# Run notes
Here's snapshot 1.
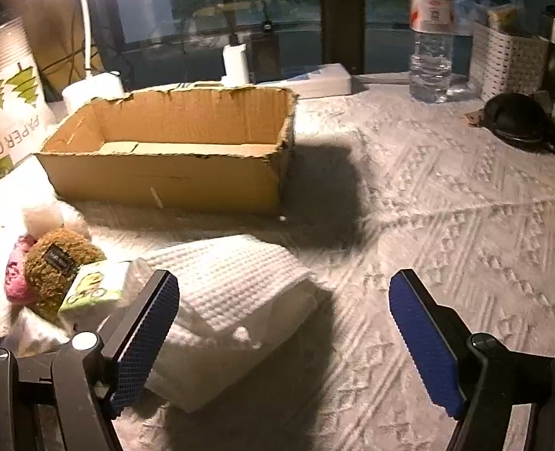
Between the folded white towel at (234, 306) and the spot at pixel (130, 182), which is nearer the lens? The folded white towel at (234, 306)
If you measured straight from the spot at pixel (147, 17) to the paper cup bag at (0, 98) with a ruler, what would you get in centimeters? Around 31.3 cm
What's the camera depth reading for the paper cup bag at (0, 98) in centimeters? Around 31.9 cm
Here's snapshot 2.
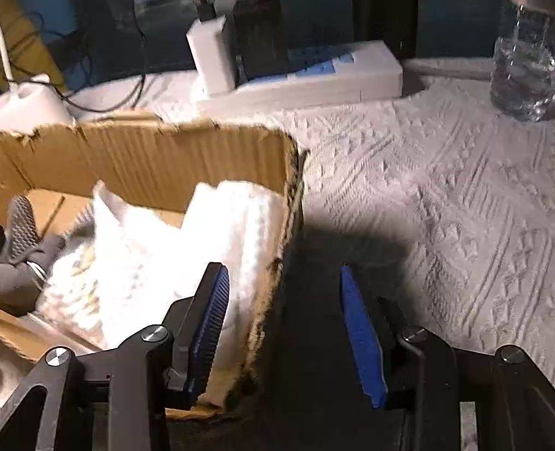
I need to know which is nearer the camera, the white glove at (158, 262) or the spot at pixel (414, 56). The white glove at (158, 262)
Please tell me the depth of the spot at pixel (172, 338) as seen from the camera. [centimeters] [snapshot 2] Around 8.1 cm
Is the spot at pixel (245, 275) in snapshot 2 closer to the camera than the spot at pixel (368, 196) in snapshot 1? Yes
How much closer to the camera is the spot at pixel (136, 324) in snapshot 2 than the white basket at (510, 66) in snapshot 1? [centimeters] 22.3 cm
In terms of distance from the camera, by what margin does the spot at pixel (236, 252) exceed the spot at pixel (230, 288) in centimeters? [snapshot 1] Around 3.5 cm
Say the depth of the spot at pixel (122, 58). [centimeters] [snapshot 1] Around 51.8 cm
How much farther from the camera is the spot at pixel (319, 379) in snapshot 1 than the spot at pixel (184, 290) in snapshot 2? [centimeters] 6.1 cm
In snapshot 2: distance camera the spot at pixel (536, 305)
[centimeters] Around 14.2 cm
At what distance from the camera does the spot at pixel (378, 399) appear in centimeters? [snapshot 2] Around 6.9 cm
